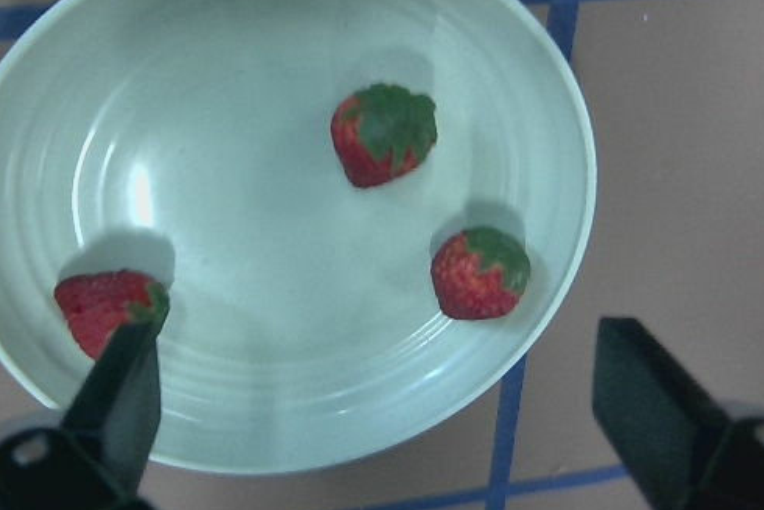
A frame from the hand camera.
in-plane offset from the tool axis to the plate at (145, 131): left 7cm and up 4cm
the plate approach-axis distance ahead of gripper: 7cm
